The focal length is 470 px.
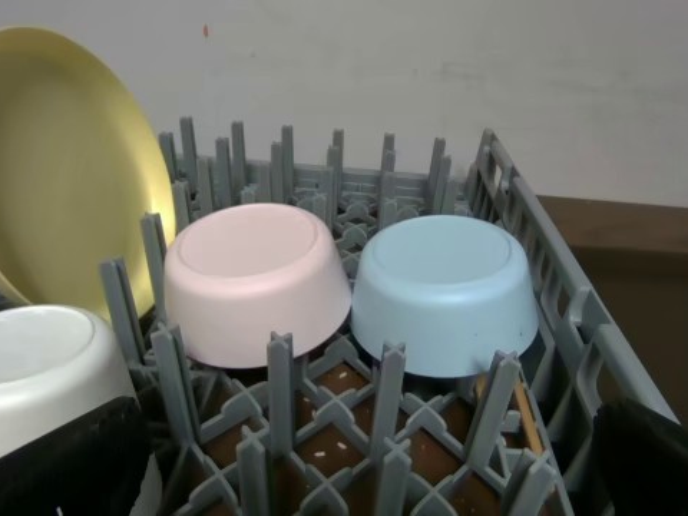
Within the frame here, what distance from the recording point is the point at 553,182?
0.596 meters

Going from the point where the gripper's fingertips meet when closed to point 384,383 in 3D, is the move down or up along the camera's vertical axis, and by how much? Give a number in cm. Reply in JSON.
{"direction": "down", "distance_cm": 2.4}

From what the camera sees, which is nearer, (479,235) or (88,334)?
(88,334)

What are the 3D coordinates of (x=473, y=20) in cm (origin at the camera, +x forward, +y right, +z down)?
(50.8, 14.4, -26.4)

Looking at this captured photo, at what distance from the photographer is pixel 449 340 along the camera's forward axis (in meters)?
0.240

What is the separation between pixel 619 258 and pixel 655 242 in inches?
3.13

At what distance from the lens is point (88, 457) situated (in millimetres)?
78

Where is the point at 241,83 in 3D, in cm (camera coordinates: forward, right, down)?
(56.2, -12.2, -20.8)

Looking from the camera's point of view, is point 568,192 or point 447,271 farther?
point 568,192

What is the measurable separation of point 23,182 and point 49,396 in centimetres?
18.0

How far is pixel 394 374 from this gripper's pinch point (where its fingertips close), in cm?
12.0

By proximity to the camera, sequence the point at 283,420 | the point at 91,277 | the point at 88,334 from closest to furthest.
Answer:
the point at 88,334 < the point at 283,420 < the point at 91,277

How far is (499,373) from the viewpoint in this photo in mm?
209

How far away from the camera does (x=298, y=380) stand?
11.50 inches

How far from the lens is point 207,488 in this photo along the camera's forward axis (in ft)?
0.728

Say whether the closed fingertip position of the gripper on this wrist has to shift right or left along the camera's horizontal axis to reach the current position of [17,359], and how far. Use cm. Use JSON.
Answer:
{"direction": "left", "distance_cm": 11.2}

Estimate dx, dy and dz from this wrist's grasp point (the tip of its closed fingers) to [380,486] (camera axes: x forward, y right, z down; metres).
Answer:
(0.074, 0.010, 0.050)

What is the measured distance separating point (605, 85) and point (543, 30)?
101mm

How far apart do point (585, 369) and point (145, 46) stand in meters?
0.563

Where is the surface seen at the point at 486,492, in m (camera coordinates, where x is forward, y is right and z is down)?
(0.243, 0.076, 0.125)

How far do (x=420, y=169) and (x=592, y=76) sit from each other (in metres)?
0.227

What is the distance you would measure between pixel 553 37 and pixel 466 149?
155 mm

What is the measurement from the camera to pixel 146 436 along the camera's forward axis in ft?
0.319

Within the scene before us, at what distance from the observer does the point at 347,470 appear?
0.775ft

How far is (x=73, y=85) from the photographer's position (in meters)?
0.316

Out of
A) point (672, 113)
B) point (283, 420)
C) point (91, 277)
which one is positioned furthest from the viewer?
point (672, 113)

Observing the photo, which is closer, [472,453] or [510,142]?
[472,453]
